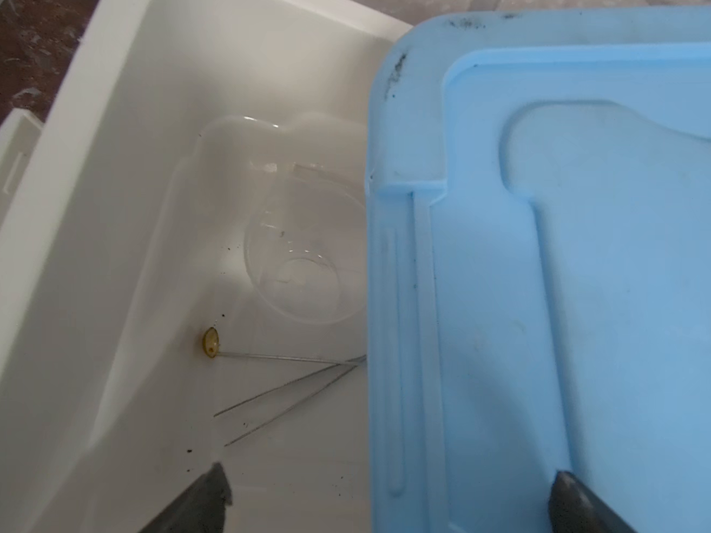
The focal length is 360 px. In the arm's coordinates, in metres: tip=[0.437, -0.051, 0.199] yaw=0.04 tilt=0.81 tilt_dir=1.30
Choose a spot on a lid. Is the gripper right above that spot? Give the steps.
Lid: pixel (654, 245)
Going straight down, the gripper lands at: (383, 497)
Error right in the image ≈ 0.082 m
Error up in the image ≈ 0.066 m
Image right, in the arm's axes = (cos(yaw), sin(yaw)) = (cos(0.04), sin(0.04)) = (0.999, 0.040)
Image up, in the arm's axes = (-sin(yaw), cos(yaw)) = (-0.040, 0.999)
Move = error right · image right + error up · image up = 0.082 · (0.999, 0.040) + 0.066 · (-0.040, 0.999) = (0.079, 0.069) m
Target = tip + move = (0.437, -0.051) + (0.079, 0.069) = (0.516, 0.018) m
Distance to move = √(0.079² + 0.069²) = 0.105 m
Lined up (within 0.02 m)? 0.105 ≥ 0.02, so no
